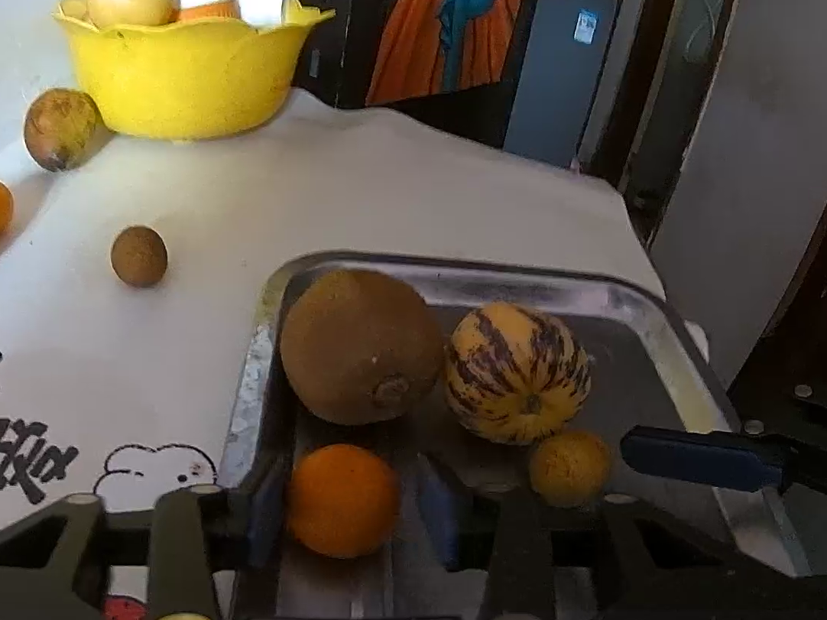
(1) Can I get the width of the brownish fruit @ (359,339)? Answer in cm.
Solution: Probably around 5.5cm.
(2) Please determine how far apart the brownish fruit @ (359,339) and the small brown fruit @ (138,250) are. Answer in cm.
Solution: Roughly 12.2cm in a straight line.
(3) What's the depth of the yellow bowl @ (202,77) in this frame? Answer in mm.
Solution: Close to 335mm.
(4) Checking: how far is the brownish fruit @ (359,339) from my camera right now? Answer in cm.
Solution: 18.1cm.
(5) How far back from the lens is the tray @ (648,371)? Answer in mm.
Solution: Roughly 241mm.
